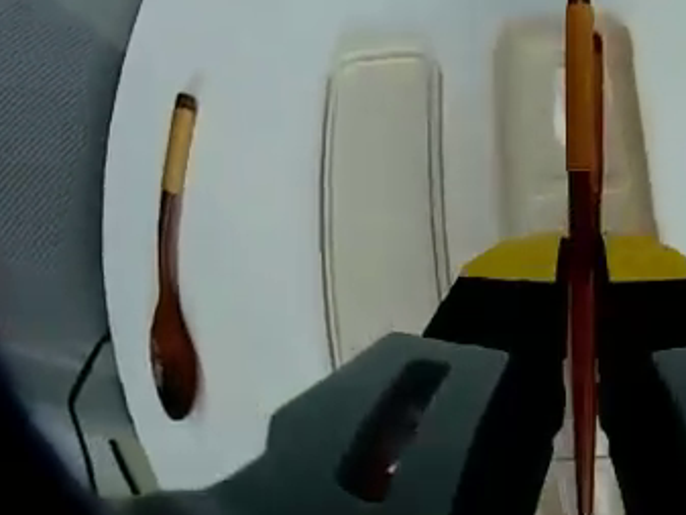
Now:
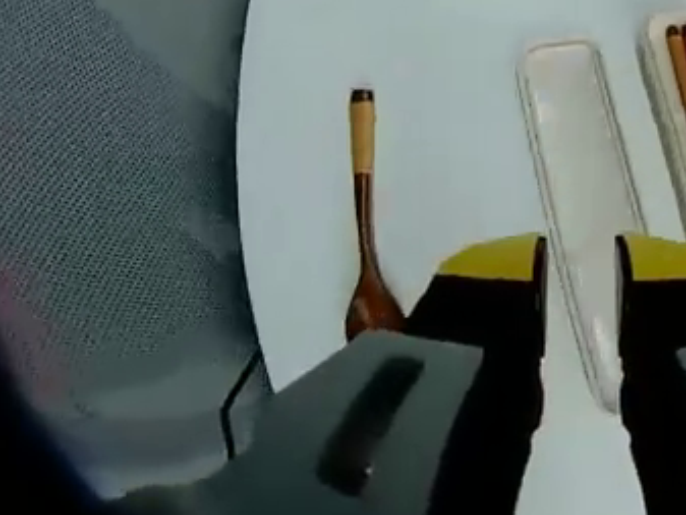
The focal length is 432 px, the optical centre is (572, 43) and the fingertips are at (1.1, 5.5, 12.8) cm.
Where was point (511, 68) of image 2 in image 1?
[326, 79]
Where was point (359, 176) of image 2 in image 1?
[166, 194]
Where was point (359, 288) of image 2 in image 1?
[156, 319]
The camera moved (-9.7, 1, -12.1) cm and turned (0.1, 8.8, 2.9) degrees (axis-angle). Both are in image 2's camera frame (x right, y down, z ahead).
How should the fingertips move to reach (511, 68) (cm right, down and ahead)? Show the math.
Match in image 1: (326, 79)
Lens distortion: too large to triangulate
Estimated depth ≈ 27.6 cm
Right of the camera = (x − centre x) × depth ÷ focal length = (511 − 572) × 27.6 ÷ 432 = -3.9 cm
Down from the camera = (y − centre y) × depth ÷ focal length = (68 − 43) × 27.6 ÷ 432 = 1.6 cm
From the fingertips = (right, down, depth) − fingertips = (-3.9, 1.6, 27.6) − (1.1, 5.5, 12.8) = (-5.0, -3.9, 14.8) cm
Between the fingers? no
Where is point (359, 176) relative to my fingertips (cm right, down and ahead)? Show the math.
Match in image 1: (166, 194)
Lens distortion: too large to triangulate
Estimated depth ≈ 22.5 cm
Right of the camera ≈ -12.6 cm
Down from the camera ≈ 7.9 cm
From the fingertips = (right, down, depth) − fingertips = (-12.6, 7.9, 22.5) − (1.1, 5.5, 12.8) = (-13.7, 2.4, 9.7) cm
Between the fingers? no
